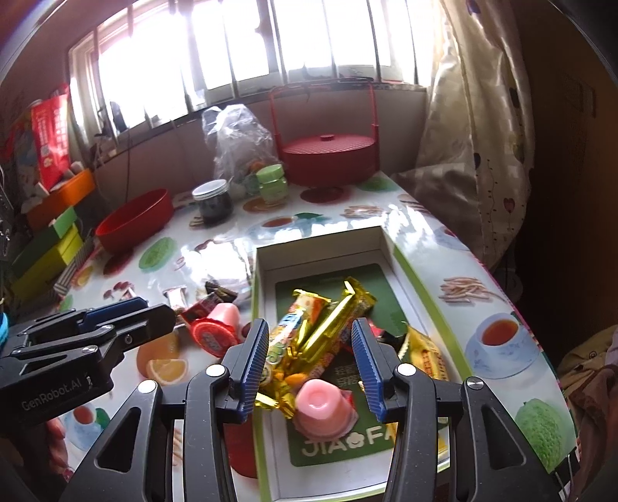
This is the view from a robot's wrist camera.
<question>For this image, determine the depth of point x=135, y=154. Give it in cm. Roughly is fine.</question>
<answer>53 centimetres</answer>
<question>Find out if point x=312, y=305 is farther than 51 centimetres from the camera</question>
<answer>no</answer>
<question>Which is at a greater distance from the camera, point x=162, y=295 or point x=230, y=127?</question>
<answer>point x=230, y=127</answer>
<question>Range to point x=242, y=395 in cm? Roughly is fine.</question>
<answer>7 centimetres</answer>
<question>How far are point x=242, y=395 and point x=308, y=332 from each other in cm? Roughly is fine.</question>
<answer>11 centimetres</answer>
